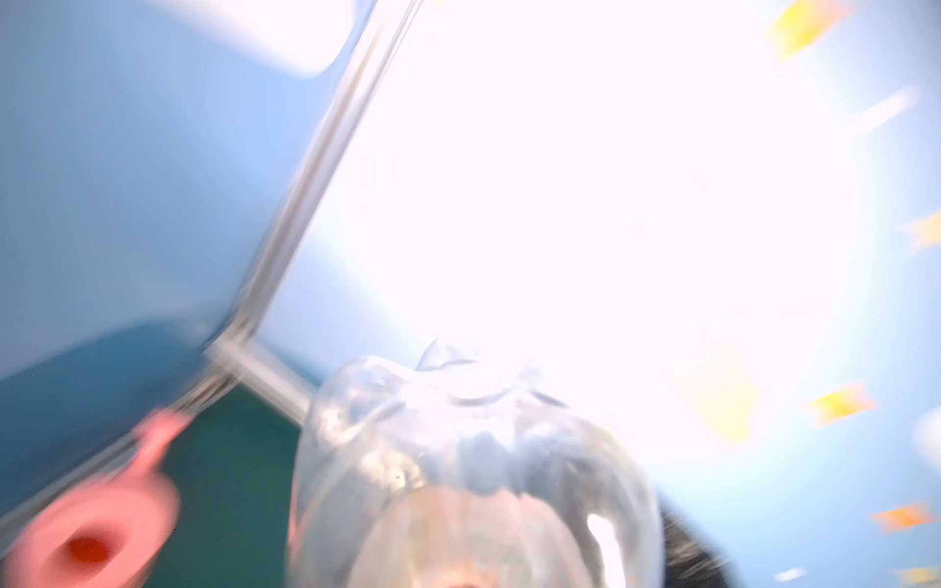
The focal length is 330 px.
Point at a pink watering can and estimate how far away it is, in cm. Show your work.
Pixel: (93, 542)
Edge pixels: (82, 483), (152, 561)
Size in pixels = √((152 − 82)² + (561 − 483)²) = 105 px
True size ≈ 9.5 cm
Distance = focal length × true size / size in pixels = 330 × 9.5 / 105 = 29.9 cm
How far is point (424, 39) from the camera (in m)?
0.355
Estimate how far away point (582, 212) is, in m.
0.400
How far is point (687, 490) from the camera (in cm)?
54.7
